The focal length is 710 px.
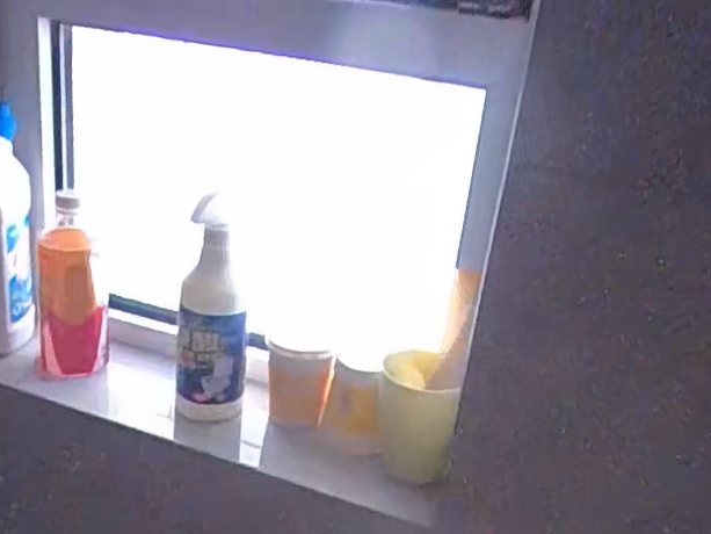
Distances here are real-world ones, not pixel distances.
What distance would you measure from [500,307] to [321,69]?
0.737 feet

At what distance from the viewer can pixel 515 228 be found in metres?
0.513

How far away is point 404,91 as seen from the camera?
54.4 cm

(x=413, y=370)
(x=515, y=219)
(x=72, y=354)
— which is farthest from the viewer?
(x=72, y=354)

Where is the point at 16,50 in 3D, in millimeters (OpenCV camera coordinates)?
(-275, -176, 578)

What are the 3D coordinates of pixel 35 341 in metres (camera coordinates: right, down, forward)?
(-0.307, 0.072, 0.682)

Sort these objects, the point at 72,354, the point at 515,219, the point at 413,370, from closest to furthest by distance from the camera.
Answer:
the point at 515,219 < the point at 413,370 < the point at 72,354

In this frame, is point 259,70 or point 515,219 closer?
point 515,219

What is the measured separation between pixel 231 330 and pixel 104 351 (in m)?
0.147

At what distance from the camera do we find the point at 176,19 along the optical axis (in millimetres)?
513

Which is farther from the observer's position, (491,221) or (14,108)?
(14,108)

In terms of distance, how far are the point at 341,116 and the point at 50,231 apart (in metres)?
0.282

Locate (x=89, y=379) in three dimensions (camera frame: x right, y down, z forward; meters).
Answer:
(-0.236, 0.099, 0.631)

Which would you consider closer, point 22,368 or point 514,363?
point 514,363

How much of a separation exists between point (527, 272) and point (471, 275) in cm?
4.4

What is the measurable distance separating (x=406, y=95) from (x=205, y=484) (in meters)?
0.349

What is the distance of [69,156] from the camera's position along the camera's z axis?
680mm

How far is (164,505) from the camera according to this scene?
57.4 cm

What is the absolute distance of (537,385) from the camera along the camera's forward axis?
1.742 feet

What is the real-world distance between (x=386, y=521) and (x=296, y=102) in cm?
35.2

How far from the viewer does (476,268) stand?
542 millimetres

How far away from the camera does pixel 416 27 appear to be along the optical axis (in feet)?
1.381

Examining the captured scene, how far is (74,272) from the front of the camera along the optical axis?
590mm
